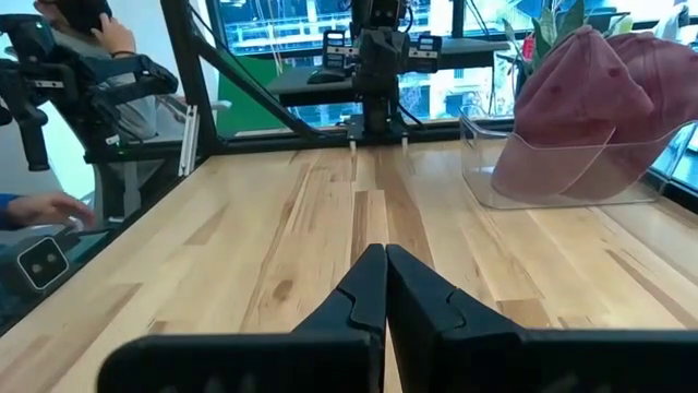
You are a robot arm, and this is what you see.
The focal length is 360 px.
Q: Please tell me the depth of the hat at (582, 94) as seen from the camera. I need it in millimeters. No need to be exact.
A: 389 mm.
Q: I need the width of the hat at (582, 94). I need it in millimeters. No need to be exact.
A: 124 mm.
